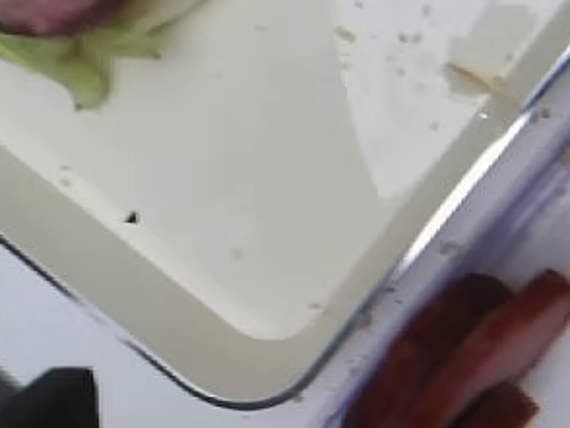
Figure out the depth difference between the spot at pixel (282, 95) and the closer spot at pixel (481, 299)
Answer in cm. Tell me briefly.
The spot at pixel (282, 95) is farther by 3.8 cm.

Figure out the depth difference between the spot at pixel (276, 291) and the closer spot at pixel (536, 130)
Answer in cm. Tell me briefly.
The spot at pixel (276, 291) is farther by 4.0 cm.

how far is it the spot at pixel (481, 299) to the spot at pixel (92, 70)
Answer in cm. Tell me briefly.
Looks like 12.8 cm.

What is the distance between the camera and the spot at pixel (92, 70) in cm? Tell me briefly.
27.6 cm or so.

Compute the depth of the spot at pixel (557, 215) in camera coordinates. Answer in cm. Tell me briefly.
25.3 cm from the camera.

how far away is the spot at pixel (276, 227) from the camera in this shot
Answer in cm. Tell me briefly.
Roughly 28.2 cm from the viewpoint.

How far would I have to move to get from the spot at pixel (536, 130) to the spot at pixel (282, 95) in a straight line in cm? Tell me briefly.
Around 7.2 cm.

